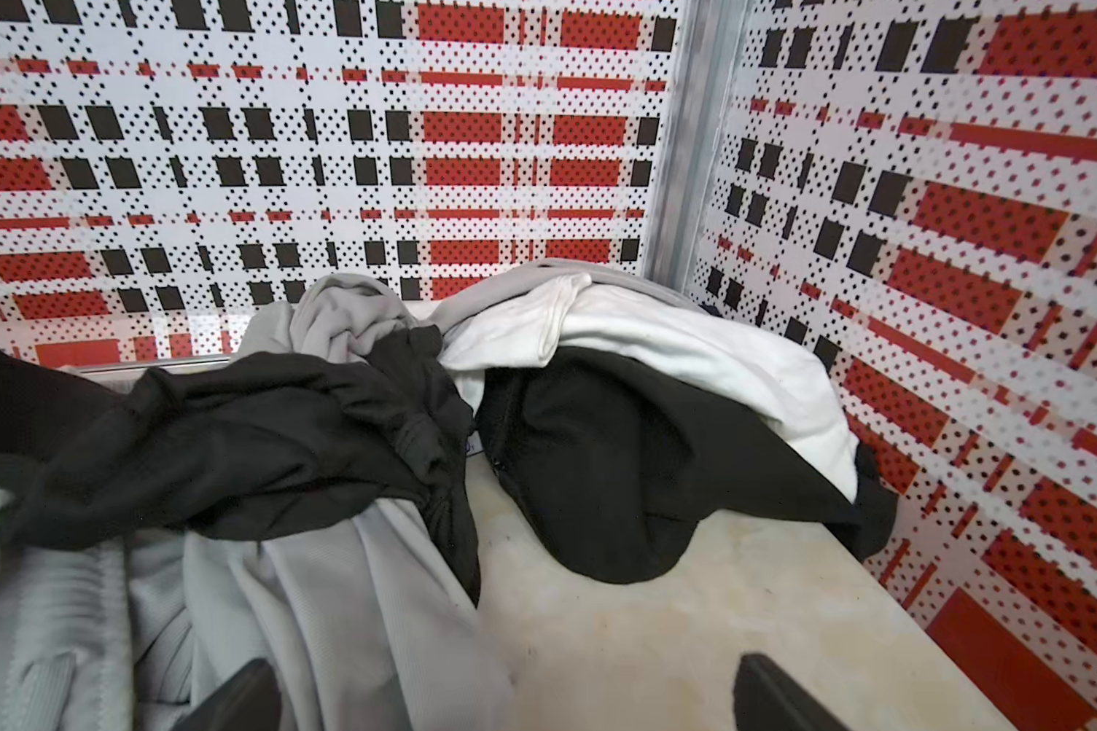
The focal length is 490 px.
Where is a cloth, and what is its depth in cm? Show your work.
Location: (622, 452)
Edge pixels: (635, 581), (713, 394)
Apparent size = √((713 − 635)² + (581 − 394)²) = 203 px
Actual size ≈ 10.7 cm
Depth = focal length × actual size ÷ apparent size = 490 × 10.7 ÷ 203 = 25.8 cm
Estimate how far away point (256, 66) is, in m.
0.374
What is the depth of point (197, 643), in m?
0.157
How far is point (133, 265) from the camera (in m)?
0.432
